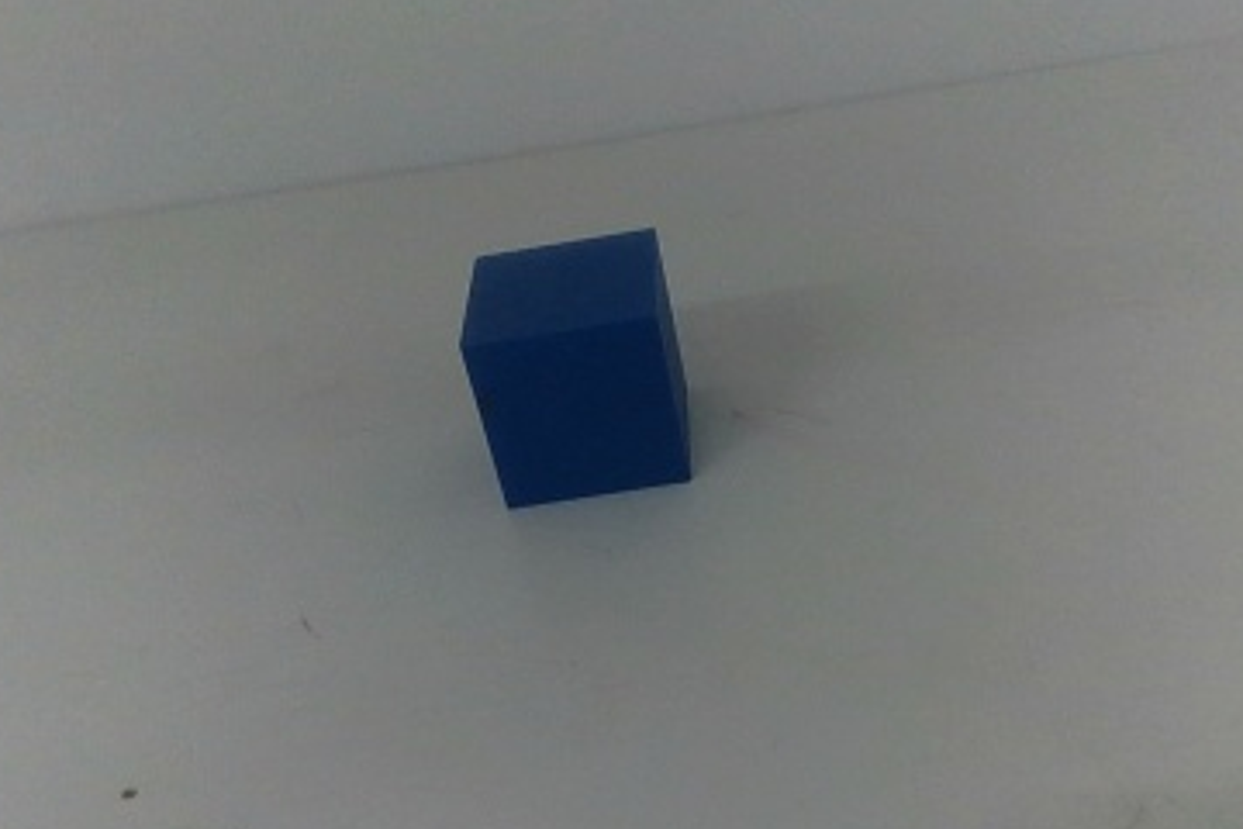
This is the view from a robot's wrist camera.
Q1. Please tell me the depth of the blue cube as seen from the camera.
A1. 398 millimetres.

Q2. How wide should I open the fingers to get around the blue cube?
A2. Maybe 54 millimetres.

